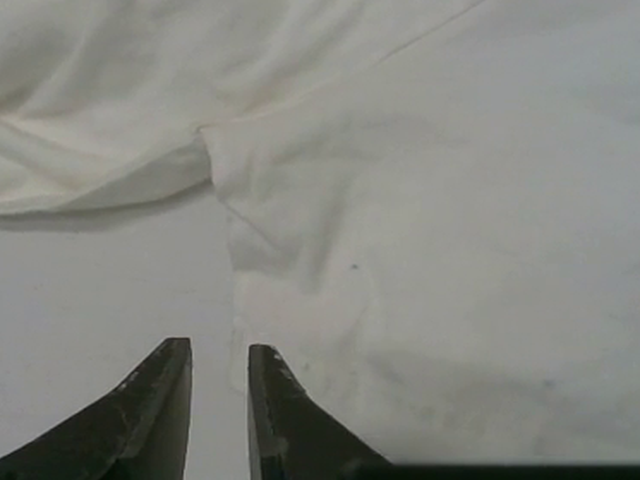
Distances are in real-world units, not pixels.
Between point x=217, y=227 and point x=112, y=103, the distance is 0.077 m.
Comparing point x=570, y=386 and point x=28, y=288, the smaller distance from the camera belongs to point x=570, y=386.
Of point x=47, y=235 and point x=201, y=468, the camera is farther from point x=47, y=235.
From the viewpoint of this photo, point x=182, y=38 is 0.273 m away.
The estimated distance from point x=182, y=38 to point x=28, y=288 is 0.133 m.
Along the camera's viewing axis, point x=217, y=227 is 0.259 m out.
